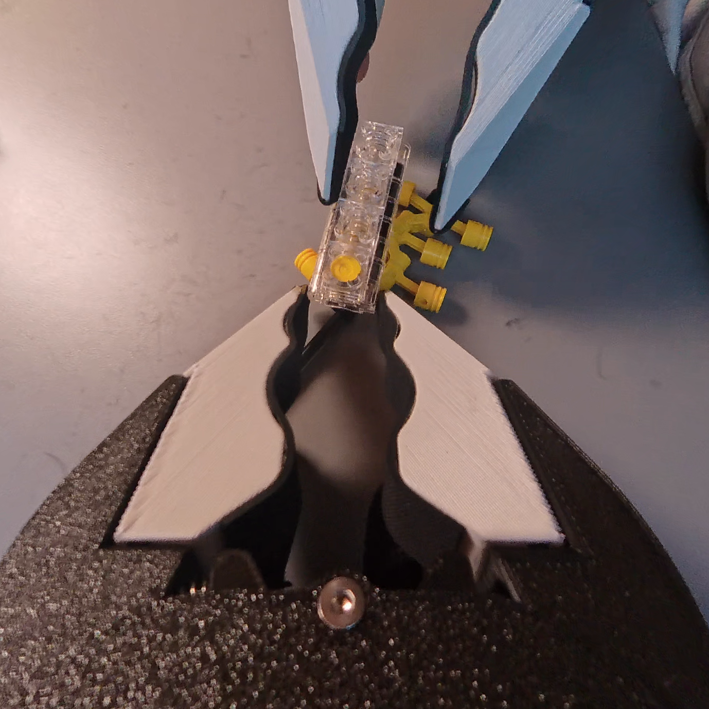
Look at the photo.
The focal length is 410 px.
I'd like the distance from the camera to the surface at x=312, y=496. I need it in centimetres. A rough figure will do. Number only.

14

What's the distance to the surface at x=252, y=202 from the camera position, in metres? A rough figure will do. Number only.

0.17

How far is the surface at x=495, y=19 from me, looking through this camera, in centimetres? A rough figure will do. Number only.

10

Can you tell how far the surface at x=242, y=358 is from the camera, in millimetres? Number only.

101

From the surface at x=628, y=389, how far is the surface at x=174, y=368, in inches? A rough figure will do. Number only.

6

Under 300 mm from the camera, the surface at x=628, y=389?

yes

